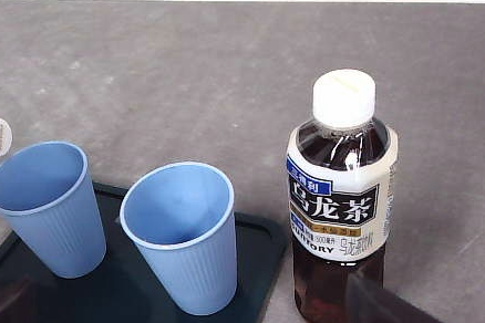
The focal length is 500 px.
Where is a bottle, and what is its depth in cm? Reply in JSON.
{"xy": [342, 154], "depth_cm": 26.3}
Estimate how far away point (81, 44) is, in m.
0.764
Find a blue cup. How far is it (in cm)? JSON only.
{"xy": [40, 189], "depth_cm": 44.3}
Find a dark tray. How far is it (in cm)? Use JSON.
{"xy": [116, 311], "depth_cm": 42.0}
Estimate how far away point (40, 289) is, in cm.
45.1
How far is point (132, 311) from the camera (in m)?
0.417
